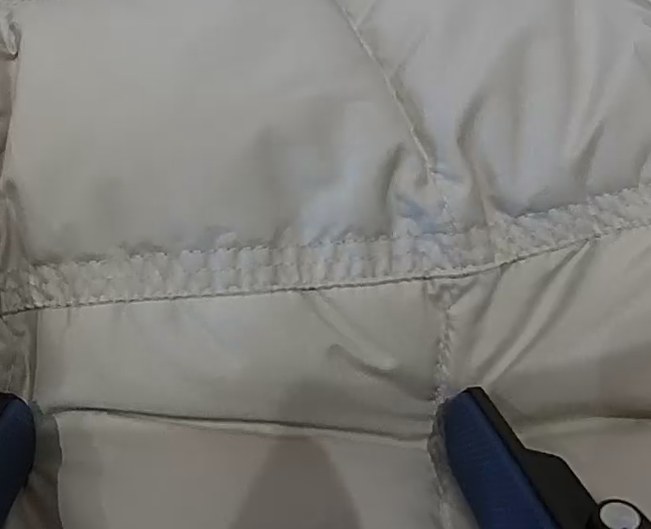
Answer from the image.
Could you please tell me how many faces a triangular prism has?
Five faces
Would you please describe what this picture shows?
A close-up view of pale, quilted, stitched fabric that looks like a puffer garment, with parts of a blue and black gripper at the lower edges.
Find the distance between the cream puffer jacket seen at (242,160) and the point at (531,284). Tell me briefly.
Straight line: 5.9 cm.
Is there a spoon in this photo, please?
No, there isn't.
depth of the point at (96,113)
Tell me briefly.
10.5 cm, roughly.
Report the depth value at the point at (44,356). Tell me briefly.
That's 10.1 cm.
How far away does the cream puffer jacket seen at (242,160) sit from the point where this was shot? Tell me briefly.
About 10.3 cm.
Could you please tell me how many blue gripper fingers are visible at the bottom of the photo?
Two
